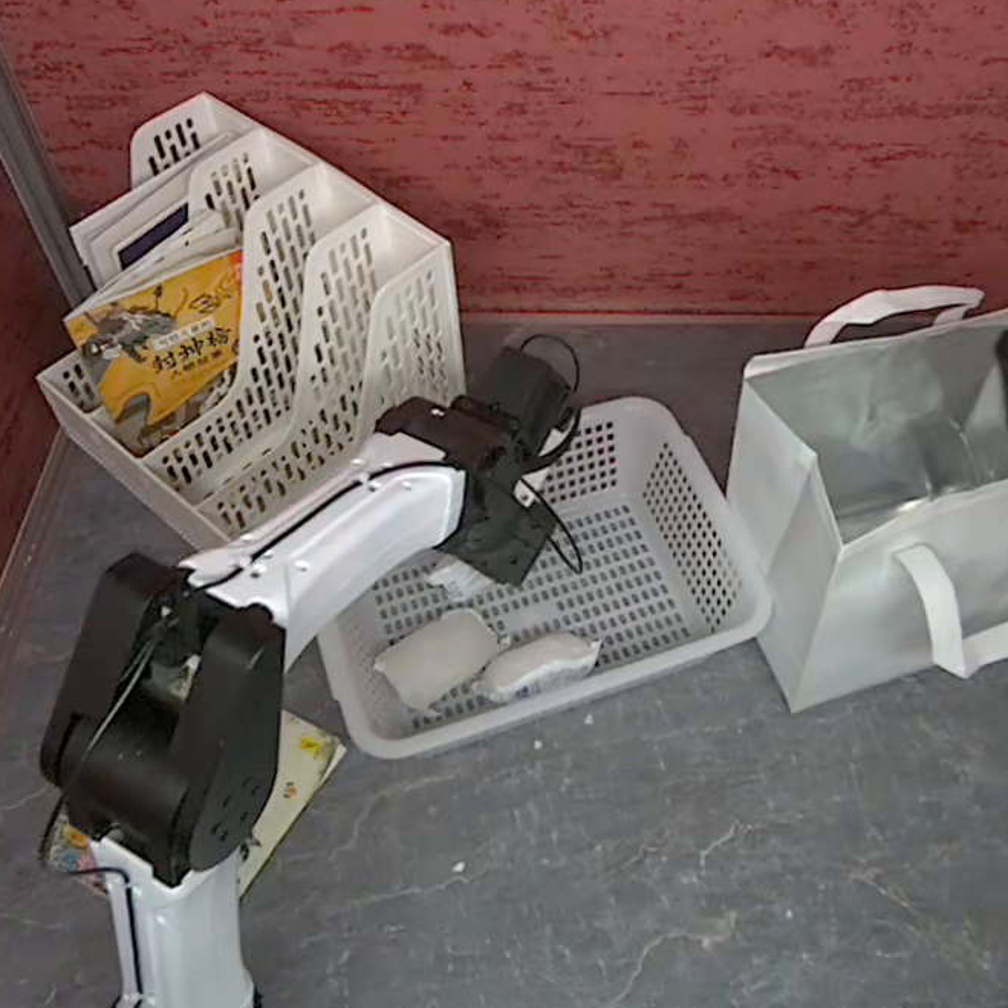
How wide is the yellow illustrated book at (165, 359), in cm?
14.2
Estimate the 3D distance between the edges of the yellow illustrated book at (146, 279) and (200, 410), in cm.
15.1
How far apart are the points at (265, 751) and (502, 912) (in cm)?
39.6
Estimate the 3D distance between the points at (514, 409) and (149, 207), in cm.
45.0
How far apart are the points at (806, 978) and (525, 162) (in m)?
0.765
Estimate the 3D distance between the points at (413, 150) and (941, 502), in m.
0.615
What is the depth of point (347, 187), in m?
0.972
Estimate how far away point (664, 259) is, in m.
1.208
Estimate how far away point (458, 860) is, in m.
0.864
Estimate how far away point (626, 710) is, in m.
0.939
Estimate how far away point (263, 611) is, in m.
0.517
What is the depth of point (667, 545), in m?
1.019
